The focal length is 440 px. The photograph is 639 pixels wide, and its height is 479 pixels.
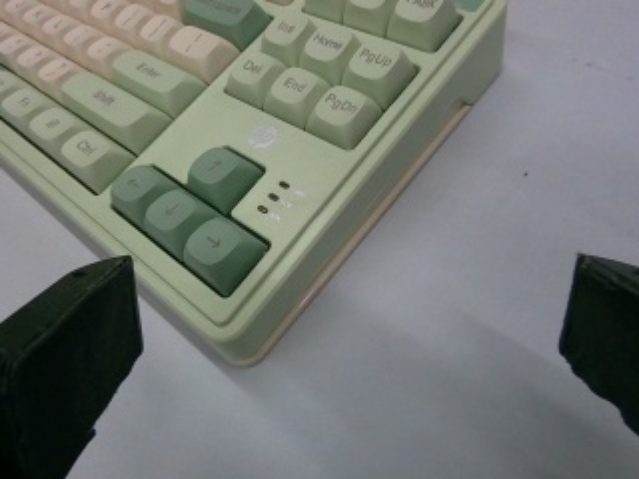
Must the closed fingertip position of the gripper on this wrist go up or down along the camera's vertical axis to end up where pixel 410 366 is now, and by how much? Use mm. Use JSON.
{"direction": "down", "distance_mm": 29}

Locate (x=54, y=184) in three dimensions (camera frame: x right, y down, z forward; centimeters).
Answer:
(-9.3, -1.9, 14.9)

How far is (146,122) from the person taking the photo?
0.15 meters

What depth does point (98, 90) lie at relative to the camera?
0.526 feet

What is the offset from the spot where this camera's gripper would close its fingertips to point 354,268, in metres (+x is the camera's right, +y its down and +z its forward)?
(0.005, 0.003, 0.027)

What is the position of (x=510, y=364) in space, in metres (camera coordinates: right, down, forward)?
(0.051, 0.034, 0.118)

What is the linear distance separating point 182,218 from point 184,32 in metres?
0.09

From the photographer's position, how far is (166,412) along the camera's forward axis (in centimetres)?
12.5

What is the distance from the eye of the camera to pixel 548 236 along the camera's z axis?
0.445ft

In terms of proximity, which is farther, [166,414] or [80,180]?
[80,180]

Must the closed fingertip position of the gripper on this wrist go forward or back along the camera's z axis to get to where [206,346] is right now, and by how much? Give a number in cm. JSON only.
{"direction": "forward", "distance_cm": 2.1}

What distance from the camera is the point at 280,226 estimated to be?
0.405 feet

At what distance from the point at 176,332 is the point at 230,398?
2.9 cm

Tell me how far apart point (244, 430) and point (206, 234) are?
5.5 cm

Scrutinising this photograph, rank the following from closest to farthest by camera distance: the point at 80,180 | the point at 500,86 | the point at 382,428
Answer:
the point at 382,428
the point at 80,180
the point at 500,86

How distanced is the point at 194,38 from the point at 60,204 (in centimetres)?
7.8

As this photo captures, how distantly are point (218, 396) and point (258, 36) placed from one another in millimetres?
131

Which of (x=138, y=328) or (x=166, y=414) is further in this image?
(x=166, y=414)

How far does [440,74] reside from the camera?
0.462 feet

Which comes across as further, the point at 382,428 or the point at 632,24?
the point at 632,24

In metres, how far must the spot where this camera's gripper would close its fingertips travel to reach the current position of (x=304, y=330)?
0.03

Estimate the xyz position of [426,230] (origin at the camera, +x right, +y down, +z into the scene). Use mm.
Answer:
(35, -3, 143)

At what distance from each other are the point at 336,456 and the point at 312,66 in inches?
4.68

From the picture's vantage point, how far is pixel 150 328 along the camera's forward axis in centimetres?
14.0

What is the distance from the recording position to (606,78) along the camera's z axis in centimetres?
16.5

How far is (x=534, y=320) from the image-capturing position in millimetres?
123

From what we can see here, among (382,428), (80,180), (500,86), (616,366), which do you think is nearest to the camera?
(616,366)
